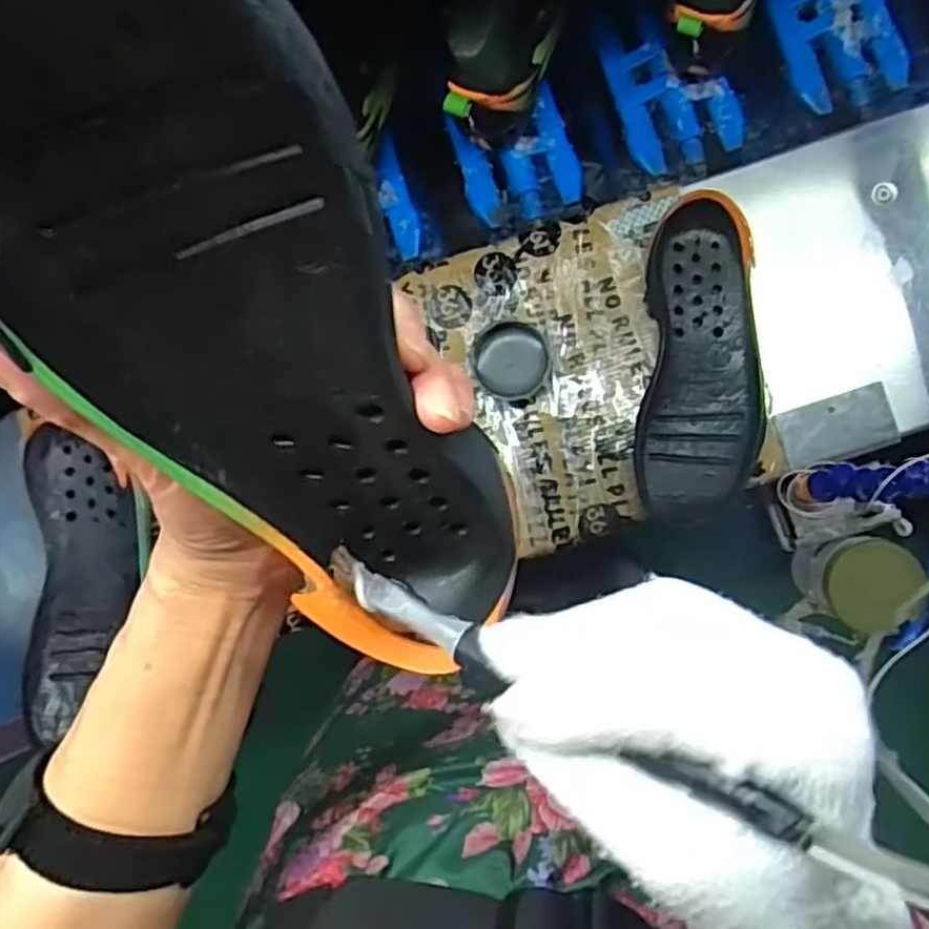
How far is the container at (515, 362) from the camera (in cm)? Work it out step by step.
Edges: (512, 322), (512, 402)
Physical size ≈ 6.3 cm
Size in pixels = 402 − 322 = 80 px
Focal length ≈ 740 px
Depth = focal length × physical size ÷ size in pixels = 740 × 6.3 ÷ 80 = 58.3 cm
